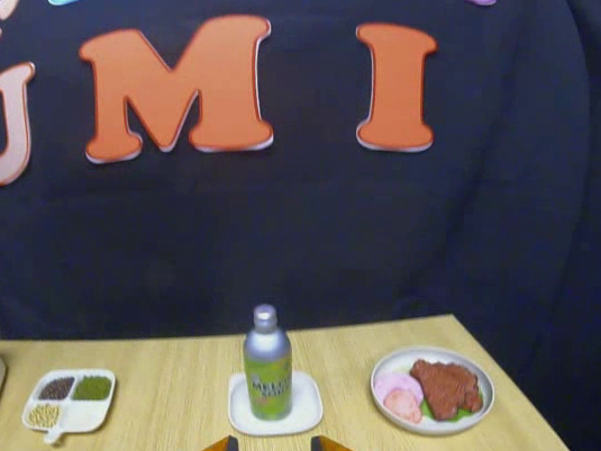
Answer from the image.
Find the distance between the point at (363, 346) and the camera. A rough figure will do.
65 cm
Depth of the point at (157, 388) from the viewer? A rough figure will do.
53 cm
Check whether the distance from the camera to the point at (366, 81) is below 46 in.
yes
